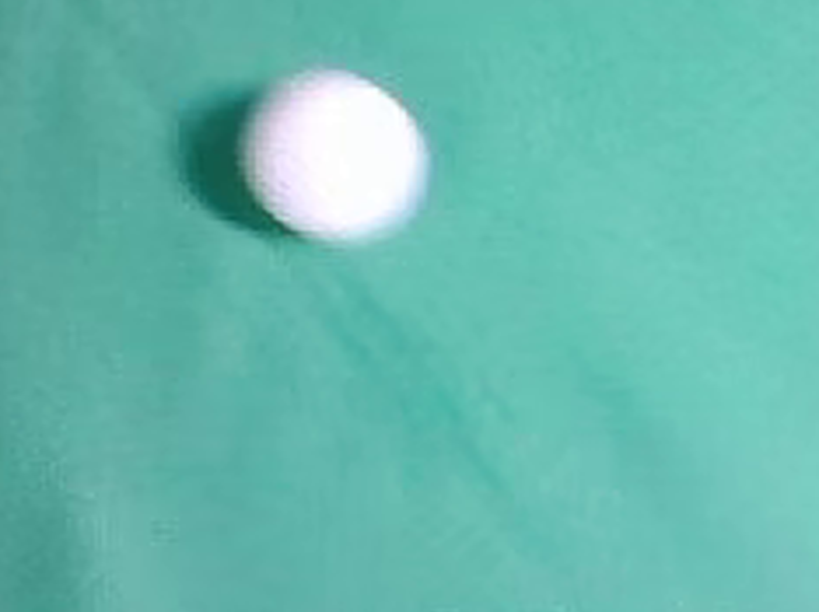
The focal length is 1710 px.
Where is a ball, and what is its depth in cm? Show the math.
Location: (334, 155)
Edge pixels: (239, 155), (428, 155)
Size in the image = 428 - 239 = 189 px
Real size ≈ 5.0 cm
Depth = focal length · real size / size in the image = 1710 · 5.0 / 189 = 45.2 cm
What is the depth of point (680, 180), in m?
0.46
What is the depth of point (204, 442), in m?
0.45
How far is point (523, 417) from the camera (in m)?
0.44
